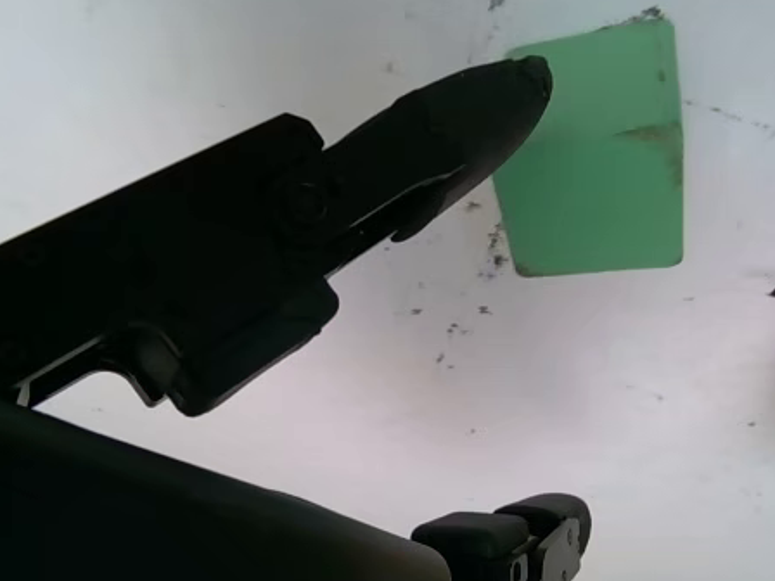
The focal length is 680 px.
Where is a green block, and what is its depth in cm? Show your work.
Pixel: (599, 147)
Edge pixels: (579, 35), (597, 272)
Size in pixels = sqrt((597 - 579)^2 + (272 - 35)^2) = 238 px
Actual size: about 6.4 cm
Distance = focal length * actual size / size in pixels = 680 * 6.4 / 238 = 18.3 cm
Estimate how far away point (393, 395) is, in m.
0.36
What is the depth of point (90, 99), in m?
0.24
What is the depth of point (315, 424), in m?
0.40
